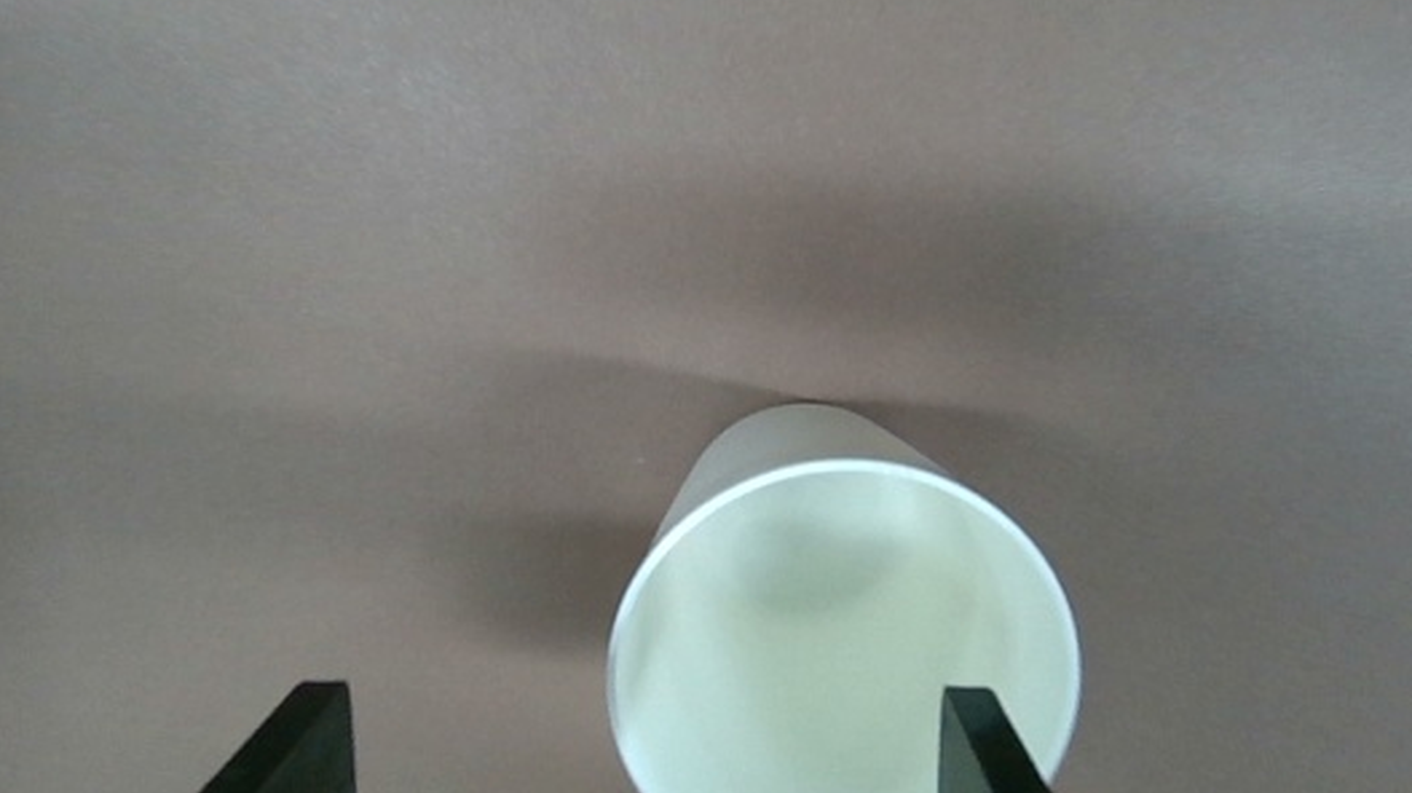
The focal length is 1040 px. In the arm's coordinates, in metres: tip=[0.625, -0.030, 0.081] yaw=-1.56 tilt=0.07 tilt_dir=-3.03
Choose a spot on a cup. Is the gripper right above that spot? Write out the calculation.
Cup: pixel (823, 582)
Spot straight below the gripper: (650, 702)
Error right in the image ≈ 0.038 m
Error up in the image ≈ -0.006 m (as if seen from straight overhead; perspective puts the point's pixel above the landing spot)
Image right, in the arm's axes = (cos(yaw), sin(yaw)) = (cos(-1.56), sin(-1.56)) = (0.011, -1.000)
Image up, in the arm's axes = (-sin(yaw), cos(yaw)) = (1.000, 0.011)
Move = error right × image right + error up × image up = 0.038 × (0.011, -1.000) + (-0.006) × (1.000, 0.011) = (-0.006, -0.038) m
New position = tip + move = (0.625, -0.030) + (-0.006, -0.038) = (0.619, -0.068) m
Distance to move = √((-0.006)² + (-0.038)²) = 0.038 m
Lined up (within 0.02 m)? 0.038 ≥ 0.02, so no
